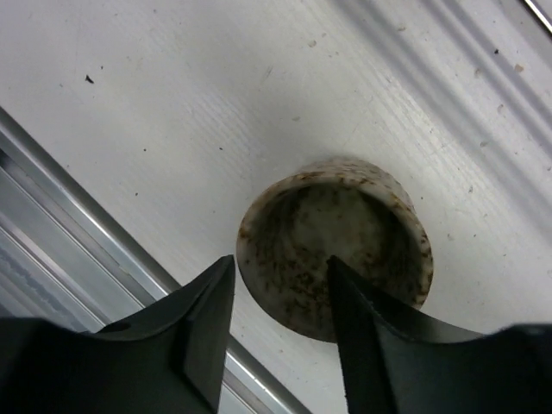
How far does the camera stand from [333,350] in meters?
0.185

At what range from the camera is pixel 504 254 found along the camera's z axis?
0.157 metres

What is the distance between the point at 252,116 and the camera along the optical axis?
0.153 meters

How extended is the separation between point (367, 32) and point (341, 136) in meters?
0.043

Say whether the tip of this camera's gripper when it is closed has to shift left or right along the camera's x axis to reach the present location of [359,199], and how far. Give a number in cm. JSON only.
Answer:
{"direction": "right", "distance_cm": 3.5}

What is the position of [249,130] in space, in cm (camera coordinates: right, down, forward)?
(-1.5, -3.7, 15.6)

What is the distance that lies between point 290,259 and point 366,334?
7.5 centimetres

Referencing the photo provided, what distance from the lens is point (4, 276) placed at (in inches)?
7.80

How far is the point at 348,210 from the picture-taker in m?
0.154

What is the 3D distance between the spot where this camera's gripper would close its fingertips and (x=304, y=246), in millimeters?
16

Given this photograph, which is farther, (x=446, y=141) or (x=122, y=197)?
(x=122, y=197)

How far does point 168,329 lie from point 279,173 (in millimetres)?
101

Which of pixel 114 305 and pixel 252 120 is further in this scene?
pixel 114 305

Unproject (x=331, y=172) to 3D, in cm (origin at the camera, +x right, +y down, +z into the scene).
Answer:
(1.6, -1.4, 11.5)

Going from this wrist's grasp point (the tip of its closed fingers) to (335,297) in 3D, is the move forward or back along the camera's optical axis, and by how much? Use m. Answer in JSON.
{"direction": "back", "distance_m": 0.022}

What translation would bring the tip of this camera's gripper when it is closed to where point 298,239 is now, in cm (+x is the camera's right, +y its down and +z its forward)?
(0.9, -0.5, 1.0)

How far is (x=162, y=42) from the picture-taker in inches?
5.87

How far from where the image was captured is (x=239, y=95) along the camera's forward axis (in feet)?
0.497

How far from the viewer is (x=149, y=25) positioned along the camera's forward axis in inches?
5.80

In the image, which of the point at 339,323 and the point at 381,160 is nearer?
the point at 339,323

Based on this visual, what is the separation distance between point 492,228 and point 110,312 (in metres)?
0.206

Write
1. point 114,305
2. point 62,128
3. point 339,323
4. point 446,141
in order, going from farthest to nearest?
point 114,305 > point 62,128 > point 446,141 > point 339,323

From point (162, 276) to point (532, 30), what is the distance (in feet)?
0.661

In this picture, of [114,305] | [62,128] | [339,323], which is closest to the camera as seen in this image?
[339,323]

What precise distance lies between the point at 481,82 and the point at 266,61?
0.294ft

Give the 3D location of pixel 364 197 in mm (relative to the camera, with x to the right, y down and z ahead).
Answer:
(36, -6, 151)

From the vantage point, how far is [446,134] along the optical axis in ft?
0.475
